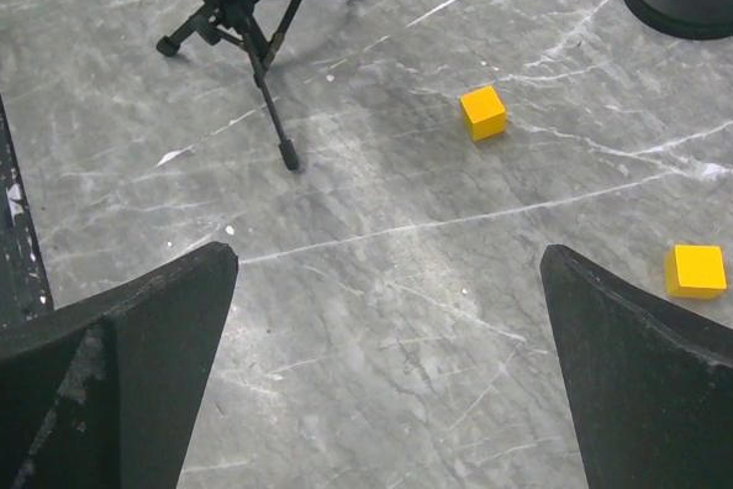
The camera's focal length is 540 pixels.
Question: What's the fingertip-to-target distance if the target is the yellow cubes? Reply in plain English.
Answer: Around 237 mm to the yellow cubes.

